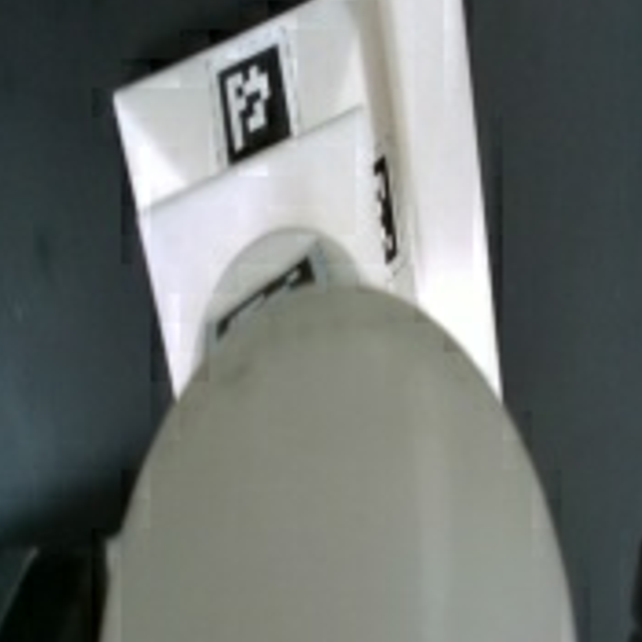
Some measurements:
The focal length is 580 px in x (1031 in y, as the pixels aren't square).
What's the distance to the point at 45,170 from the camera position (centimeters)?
That's 19.2 centimeters.
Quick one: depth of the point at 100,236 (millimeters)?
Approximately 197 millimeters.
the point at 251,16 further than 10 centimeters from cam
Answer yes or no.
Yes.
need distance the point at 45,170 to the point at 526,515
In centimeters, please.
17.2 centimeters or so.
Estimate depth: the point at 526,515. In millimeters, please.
71 millimeters or so.
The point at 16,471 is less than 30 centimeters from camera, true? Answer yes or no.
Yes.
